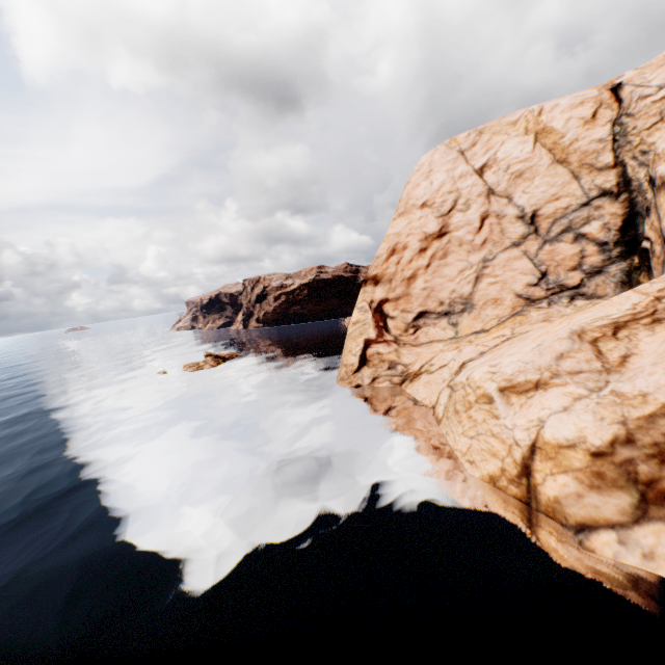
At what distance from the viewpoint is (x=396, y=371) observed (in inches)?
1336

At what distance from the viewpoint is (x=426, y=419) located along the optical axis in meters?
24.9

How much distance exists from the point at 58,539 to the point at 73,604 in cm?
555

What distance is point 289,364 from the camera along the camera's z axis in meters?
48.5

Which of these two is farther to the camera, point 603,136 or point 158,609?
point 603,136

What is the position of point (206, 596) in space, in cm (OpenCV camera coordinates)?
(-480, 1005, 1264)

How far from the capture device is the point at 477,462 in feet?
57.6

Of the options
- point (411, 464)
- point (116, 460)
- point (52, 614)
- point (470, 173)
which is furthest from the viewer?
point (470, 173)

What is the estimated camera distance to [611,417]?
44.1 ft

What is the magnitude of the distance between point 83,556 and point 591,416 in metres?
23.8

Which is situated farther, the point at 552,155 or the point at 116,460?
the point at 552,155

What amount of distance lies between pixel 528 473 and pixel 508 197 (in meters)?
32.3

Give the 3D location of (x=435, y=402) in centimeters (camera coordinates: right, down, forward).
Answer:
(798, 542, 2567)

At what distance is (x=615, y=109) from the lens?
98.0ft

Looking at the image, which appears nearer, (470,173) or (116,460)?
(116,460)

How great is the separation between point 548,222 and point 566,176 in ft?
14.8

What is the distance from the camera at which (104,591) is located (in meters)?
13.6

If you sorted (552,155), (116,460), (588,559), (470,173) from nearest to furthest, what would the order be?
(588,559)
(116,460)
(552,155)
(470,173)

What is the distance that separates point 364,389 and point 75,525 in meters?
23.5

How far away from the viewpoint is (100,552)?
51.9 ft

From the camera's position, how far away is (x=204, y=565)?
14.1 m

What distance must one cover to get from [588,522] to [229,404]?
29.8 metres

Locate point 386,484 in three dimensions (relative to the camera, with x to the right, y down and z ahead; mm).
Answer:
(2879, 8191, 17891)
